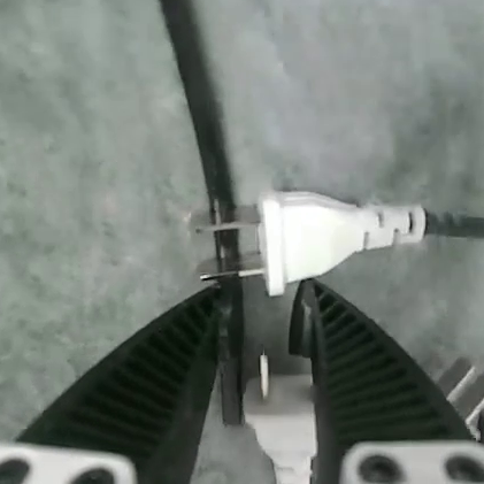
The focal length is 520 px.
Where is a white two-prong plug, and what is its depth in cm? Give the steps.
Pixel: (308, 231)
Opposite edges: (295, 192), (321, 273)
Size in the image = sqrt((321 - 295)^2 + (273 - 192)^2) = 85 px
Real size ≈ 2.0 cm
Distance = focal length * real size / size in the image = 520 * 2.0 / 85 = 12.2 cm
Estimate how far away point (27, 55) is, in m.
0.10
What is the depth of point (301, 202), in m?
0.12
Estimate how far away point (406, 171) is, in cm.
13.0
